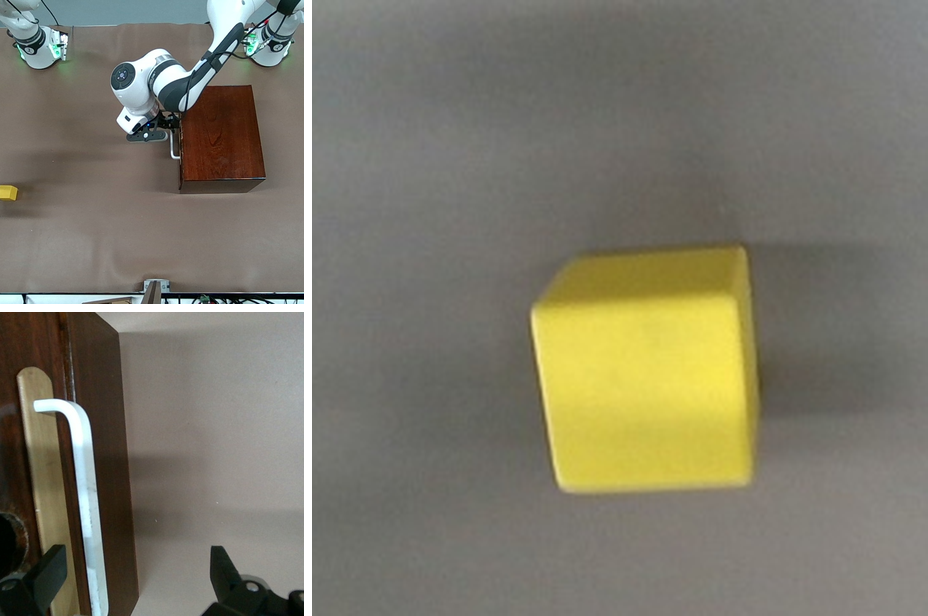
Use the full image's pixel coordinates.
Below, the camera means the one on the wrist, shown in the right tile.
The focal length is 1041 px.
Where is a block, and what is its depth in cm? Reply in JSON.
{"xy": [650, 371], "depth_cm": 24.8}
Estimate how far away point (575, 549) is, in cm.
32.3
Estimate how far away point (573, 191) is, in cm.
28.8
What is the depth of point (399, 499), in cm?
32.2
